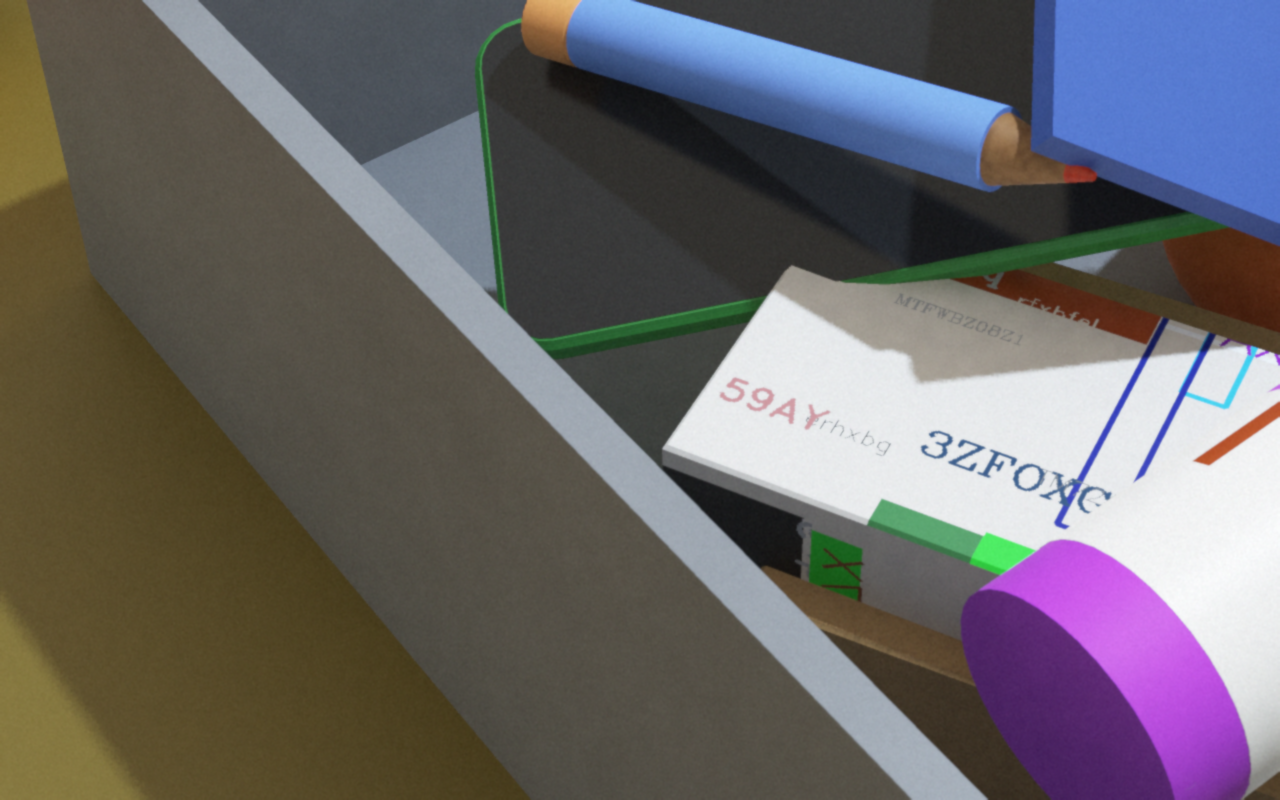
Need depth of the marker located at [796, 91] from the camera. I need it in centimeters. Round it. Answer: It's roughly 48 cm from the lens.
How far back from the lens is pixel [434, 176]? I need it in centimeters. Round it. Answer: 61 cm from the camera.
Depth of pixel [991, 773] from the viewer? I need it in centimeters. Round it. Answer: Estimated at 47 cm.
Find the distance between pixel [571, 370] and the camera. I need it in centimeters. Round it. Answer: Estimated at 57 cm.
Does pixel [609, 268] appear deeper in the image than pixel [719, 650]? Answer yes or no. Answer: Yes
